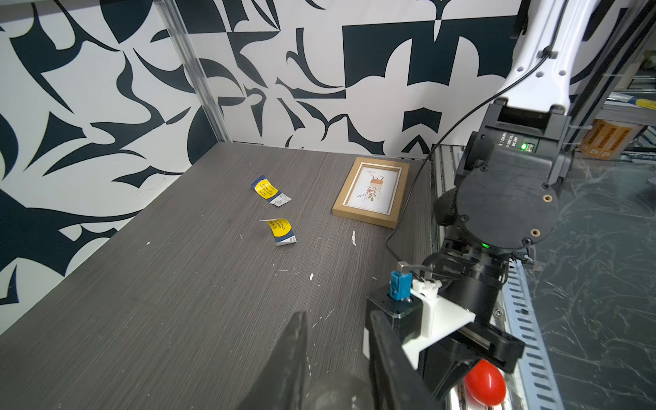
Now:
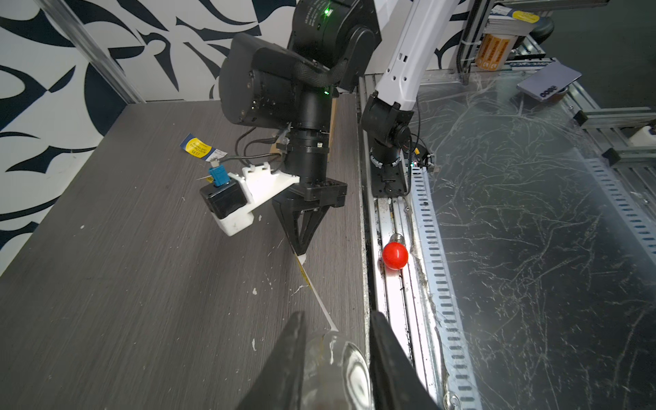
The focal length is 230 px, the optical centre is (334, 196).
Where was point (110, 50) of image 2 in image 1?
[218, 98]
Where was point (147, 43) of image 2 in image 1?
[248, 96]
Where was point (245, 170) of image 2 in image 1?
moved
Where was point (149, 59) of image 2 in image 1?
[245, 108]
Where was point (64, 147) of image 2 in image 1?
[160, 168]
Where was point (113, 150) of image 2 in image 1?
[195, 178]
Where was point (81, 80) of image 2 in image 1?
[190, 118]
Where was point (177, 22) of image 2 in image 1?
[277, 81]
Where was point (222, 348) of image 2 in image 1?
out of view
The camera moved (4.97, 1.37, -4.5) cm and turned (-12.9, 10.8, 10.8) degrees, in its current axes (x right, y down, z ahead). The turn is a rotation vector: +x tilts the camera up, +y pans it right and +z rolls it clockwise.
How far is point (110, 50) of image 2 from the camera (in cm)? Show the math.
In image 1: (218, 98)
Lens distortion: small, but non-square pixels can throw off triangulation
Depth ≈ 64.9 cm
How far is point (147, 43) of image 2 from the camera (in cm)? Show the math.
In image 1: (248, 96)
Lens distortion: small, but non-square pixels can throw off triangulation
Depth ≈ 63.4 cm
